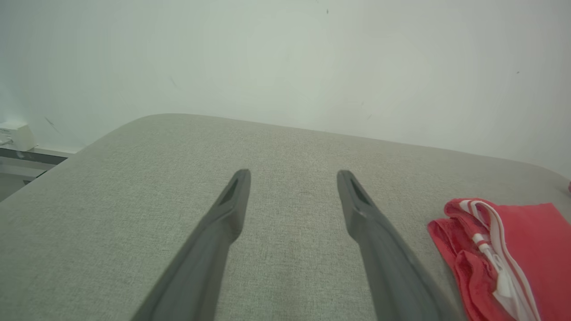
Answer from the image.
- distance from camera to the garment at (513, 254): 19.6 cm
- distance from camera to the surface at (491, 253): 20.0 cm
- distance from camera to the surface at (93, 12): 52.1 cm
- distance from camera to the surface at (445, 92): 61.5 cm
